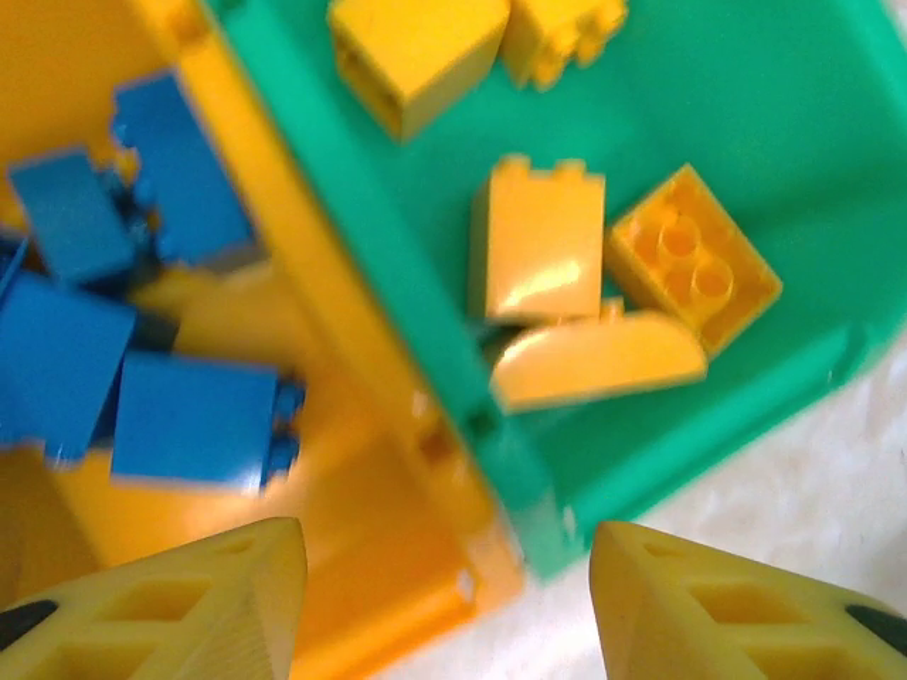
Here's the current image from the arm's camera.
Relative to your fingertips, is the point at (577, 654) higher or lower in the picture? Lower.
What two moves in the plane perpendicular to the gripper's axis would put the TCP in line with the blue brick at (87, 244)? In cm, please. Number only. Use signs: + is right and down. (-9.1, -3.4)
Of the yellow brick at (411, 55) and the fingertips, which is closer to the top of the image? The yellow brick at (411, 55).
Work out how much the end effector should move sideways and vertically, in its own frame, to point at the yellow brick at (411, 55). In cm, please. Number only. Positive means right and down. (-1.0, -7.6)
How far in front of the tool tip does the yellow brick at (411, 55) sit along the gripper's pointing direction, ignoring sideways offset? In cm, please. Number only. 9.6
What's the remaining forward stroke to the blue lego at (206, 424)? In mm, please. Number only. 49
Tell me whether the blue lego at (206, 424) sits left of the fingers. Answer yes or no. Yes.
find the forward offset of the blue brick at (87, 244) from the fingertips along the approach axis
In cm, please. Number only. 6.6
